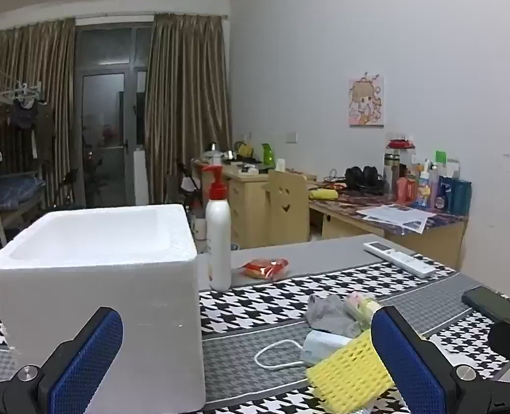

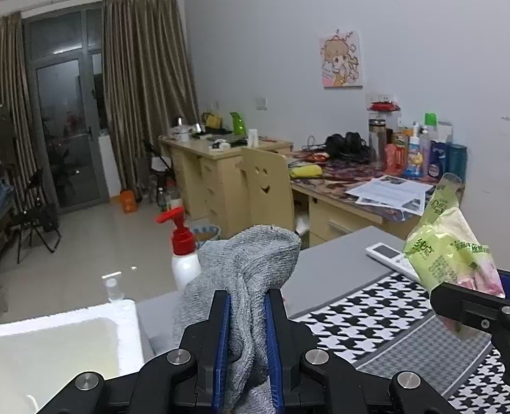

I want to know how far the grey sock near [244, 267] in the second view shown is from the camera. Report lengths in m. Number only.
0.13
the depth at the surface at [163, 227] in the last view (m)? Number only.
2.71
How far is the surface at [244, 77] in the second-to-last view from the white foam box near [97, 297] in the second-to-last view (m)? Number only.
3.58
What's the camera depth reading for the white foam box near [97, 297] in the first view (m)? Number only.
0.18
